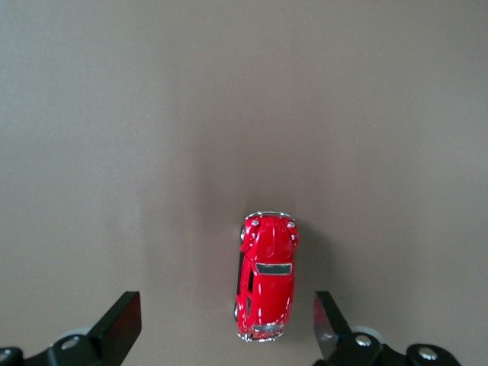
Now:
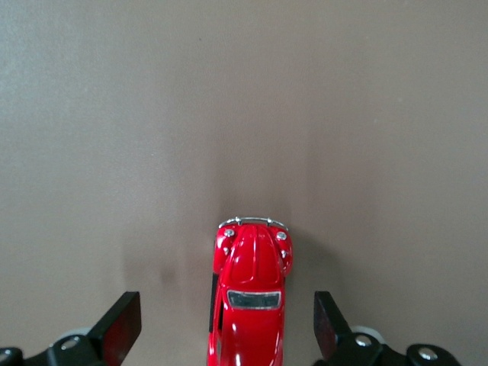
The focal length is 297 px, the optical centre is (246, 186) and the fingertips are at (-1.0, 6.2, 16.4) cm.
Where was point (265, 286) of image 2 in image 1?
[281, 260]
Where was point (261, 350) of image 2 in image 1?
[276, 305]
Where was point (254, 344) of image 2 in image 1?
[272, 300]
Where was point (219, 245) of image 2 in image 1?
[247, 232]
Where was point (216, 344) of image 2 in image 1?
[245, 301]
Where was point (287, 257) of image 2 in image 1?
[295, 239]
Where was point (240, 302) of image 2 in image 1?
[264, 270]
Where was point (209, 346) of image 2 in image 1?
[237, 304]
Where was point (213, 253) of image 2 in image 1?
[241, 237]
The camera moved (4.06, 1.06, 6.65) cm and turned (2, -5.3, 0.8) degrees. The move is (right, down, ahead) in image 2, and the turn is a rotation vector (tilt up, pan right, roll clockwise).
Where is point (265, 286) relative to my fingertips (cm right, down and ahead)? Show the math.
Match in image 1: (281, 260)
Lens distortion: small
Corrected for the turn = (281, 260) rotated by (-2, 5.3, -0.8) degrees = (311, 272)
Shift in x = 311 - 265 = 46 px
Pixels from centre = 311 - 246 = 65 px
Depth = (focal length × move right - pixels from centre × move ahead) / shift = (297 × 4.06 - 65 × 6.65) / 46 = (1205.82 - 432.25) / 46 = 773.57 / 46 = 16.8 cm
Right of the camera = (x - centre x) × depth / focal length = (265 - 246) × 16.8 / 297 = 1.1 cm
Down from the camera = (y - centre y) × depth / focal length = (286 - 186) × 16.8 / 297 = 5.7 cm
Offset = (right, down, depth) - fingertips = (1.1, 5.7, 16.8) - (-1.0, 6.2, 16.4) = (2.1, -0.5, 0.4) cm
Is that point where the fingertips would close? maybe
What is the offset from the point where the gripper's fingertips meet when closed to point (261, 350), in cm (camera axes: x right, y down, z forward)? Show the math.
Match in image 1: (276, 305)
Lens distortion: small
Corrected for the turn = (276, 305) rotated by (-2, 5.3, -0.8) degrees = (307, 318)
Shift in x = 307 - 261 = 46 px
Pixels from centre = 307 - 246 = 61 px
Depth = (focal length × move right - pixels from centre × move ahead) / shift = (297 × 4.06 - 61 × 6.65) / 46 = (1205.82 - 405.65) / 46 = 800.17 / 46 = 17.4 cm
Right of the camera = (x - centre x) × depth / focal length = (261 - 246) × 17.4 / 297 = 0.9 cm
Down from the camera = (y - centre y) × depth / focal length = (350 - 186) × 17.4 / 297 = 9.6 cm
Offset = (right, down, depth) - fingertips = (0.9, 9.6, 17.4) - (-1.0, 6.2, 16.4) = (1.9, 3.4, 1.0) cm
Is that point where the fingertips would close? no
